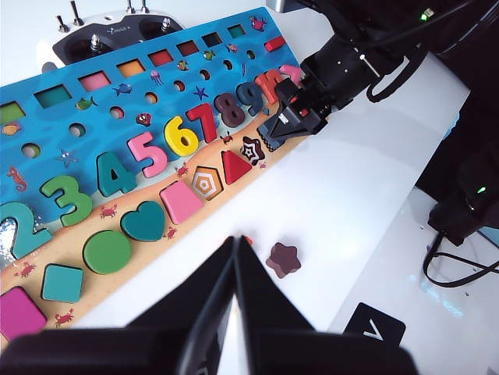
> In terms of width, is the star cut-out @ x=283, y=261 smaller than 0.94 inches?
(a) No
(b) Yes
(a)
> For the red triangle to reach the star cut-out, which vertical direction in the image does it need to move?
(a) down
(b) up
(a)
